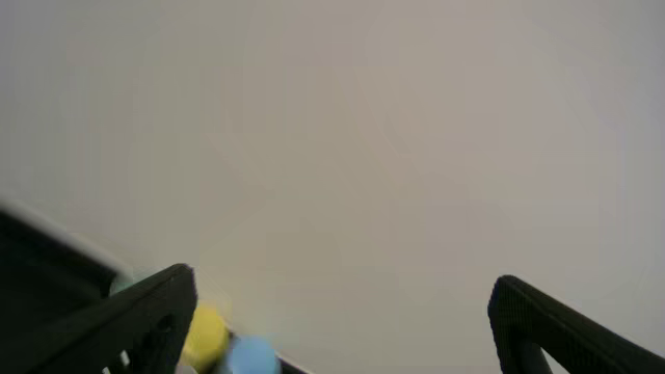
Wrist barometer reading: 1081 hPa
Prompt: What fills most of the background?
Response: A plain, pale surface

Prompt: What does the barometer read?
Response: 1081 hPa

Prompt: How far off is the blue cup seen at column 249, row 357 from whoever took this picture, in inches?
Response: Close to 18.2 inches.

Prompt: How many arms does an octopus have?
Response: Eight

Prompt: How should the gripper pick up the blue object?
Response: Gently, with a light grip

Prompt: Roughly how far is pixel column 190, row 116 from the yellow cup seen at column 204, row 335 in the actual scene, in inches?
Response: Around 11.1 inches.

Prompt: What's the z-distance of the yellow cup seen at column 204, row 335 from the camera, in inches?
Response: Somewhere near 17.5 inches.

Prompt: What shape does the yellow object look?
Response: Rounded

